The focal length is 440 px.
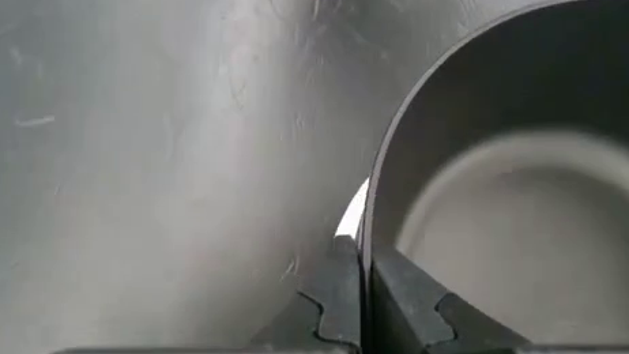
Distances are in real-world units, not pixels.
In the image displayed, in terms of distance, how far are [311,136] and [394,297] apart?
0.158m

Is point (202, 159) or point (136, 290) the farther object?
point (202, 159)

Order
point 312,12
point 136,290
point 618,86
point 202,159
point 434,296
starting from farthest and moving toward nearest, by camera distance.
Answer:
point 312,12
point 202,159
point 136,290
point 618,86
point 434,296

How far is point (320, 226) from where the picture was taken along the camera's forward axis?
0.698 ft

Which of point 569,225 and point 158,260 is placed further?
point 158,260

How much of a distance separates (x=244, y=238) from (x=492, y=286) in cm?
10.9

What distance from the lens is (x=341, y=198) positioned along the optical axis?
0.718ft

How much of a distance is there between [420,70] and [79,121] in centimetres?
17.8

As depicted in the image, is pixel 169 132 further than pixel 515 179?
Yes

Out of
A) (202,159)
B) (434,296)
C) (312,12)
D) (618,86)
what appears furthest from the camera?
(312,12)

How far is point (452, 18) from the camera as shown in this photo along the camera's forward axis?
26.4 centimetres

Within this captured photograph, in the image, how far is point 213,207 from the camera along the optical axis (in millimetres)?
206

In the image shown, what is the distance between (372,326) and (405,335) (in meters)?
0.020

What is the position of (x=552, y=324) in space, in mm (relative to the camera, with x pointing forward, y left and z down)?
(145, -79, 49)

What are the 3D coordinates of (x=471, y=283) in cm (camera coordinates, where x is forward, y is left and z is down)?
(14.5, -5.2, 3.6)

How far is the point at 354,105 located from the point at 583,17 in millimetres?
123

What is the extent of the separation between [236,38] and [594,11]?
16.4 centimetres

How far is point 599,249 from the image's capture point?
0.152 meters

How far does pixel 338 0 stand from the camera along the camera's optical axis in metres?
0.251

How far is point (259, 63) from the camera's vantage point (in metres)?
0.231

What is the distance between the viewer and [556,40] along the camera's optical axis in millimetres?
130

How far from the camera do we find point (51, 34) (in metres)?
0.214

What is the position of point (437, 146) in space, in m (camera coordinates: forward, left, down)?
(0.142, -0.040, -0.010)
